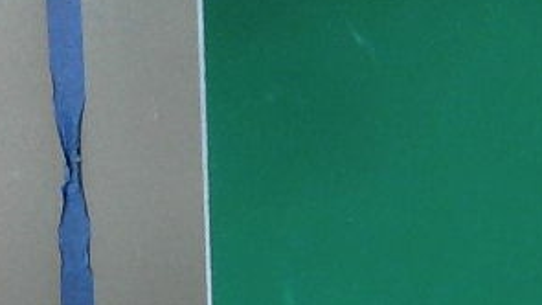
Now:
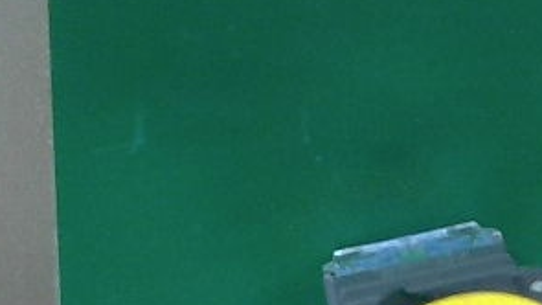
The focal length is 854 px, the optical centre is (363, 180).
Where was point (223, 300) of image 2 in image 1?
[362, 286]
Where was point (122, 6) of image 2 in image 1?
[270, 14]
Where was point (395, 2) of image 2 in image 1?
[523, 5]
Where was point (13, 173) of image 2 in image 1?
[129, 170]
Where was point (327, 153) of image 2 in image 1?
[459, 147]
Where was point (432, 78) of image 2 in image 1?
out of view
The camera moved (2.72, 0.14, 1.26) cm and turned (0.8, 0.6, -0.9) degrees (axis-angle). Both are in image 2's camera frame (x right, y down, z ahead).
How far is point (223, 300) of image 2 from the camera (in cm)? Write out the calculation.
Same point in image 1: (362, 286)
Lens distortion: small
With the camera's turn undone = (362, 286) rotated by (-0.8, -0.6, 0.9) degrees = (351, 298)
Shift in x = 351 − 223 = 128 px
Pixels from centre = 351 − 363 = -12 px
Depth = (focal length × move right − pixels from centre × move ahead) ÷ shift = (854 × 2.72 − (-12) × 1.26) ÷ 128 = (2322.88 − (-15.12)) ÷ 128 = 2338 ÷ 128 = 18.3 cm
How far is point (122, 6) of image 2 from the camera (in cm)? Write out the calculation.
Same point in image 1: (270, 14)
Lens distortion: small
With the camera's turn undone = (270, 14) rotated by (-0.8, -0.6, 0.9) degrees = (264, 25)
Shift in x = 264 − 122 = 142 px
Pixels from centre = 264 − 363 = -99 px
Depth = (focal length × move right − pixels from centre × move ahead) ÷ shift = (854 × 2.72 − (-99) × 1.26) ÷ 142 = (2322.88 − (-124.74)) ÷ 142 = 2447.62 ÷ 142 = 17.2 cm
